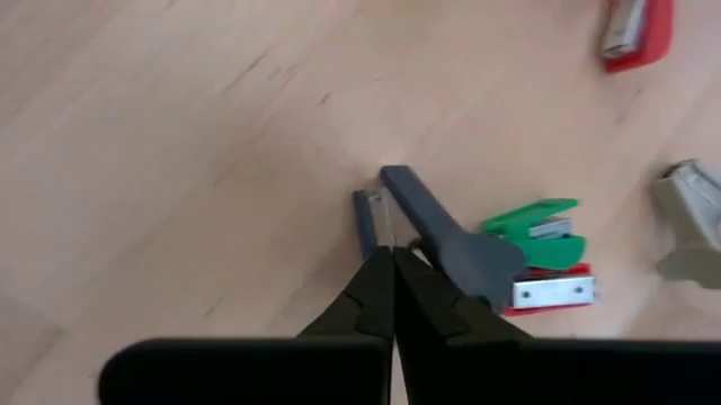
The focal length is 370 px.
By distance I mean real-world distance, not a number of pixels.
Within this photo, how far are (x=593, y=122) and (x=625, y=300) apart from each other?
0.086 m

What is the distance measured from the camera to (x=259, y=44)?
115 millimetres

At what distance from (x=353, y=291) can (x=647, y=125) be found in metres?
0.167

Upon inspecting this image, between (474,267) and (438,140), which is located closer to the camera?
(474,267)

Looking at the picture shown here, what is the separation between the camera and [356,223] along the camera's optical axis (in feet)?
0.419

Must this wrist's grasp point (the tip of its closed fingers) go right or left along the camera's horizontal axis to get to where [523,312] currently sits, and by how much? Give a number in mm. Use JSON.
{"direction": "right", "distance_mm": 53}

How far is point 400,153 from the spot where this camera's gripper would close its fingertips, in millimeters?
43

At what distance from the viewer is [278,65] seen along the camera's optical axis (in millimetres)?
117

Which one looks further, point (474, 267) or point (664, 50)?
point (664, 50)

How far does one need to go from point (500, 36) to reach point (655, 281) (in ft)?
0.456

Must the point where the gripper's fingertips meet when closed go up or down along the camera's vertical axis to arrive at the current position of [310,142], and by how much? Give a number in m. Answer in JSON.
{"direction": "up", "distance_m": 0.039}

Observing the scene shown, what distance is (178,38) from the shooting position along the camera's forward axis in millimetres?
108

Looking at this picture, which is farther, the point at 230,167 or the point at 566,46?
the point at 566,46

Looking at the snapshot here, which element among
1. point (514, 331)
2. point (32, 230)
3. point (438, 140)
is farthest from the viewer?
point (438, 140)

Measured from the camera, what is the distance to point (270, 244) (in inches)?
4.77

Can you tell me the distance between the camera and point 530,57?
0.143 m

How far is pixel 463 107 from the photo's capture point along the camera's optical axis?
0.448 ft

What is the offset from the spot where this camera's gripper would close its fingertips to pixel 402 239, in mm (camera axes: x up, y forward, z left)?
(7, 12, -4)

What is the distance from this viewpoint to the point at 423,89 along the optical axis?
0.131 metres

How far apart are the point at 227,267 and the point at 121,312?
0.033 m

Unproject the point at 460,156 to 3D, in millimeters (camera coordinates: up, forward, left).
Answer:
(17, 138, -38)

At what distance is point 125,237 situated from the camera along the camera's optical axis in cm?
10.9

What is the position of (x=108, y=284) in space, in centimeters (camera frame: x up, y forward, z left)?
(-2.4, 10.9, 7.5)

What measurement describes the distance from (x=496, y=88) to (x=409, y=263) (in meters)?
0.086

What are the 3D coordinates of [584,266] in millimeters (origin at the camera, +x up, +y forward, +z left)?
(-25, 146, -90)

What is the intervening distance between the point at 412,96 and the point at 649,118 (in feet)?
0.382

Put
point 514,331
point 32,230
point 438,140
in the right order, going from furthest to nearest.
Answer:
1. point 438,140
2. point 32,230
3. point 514,331
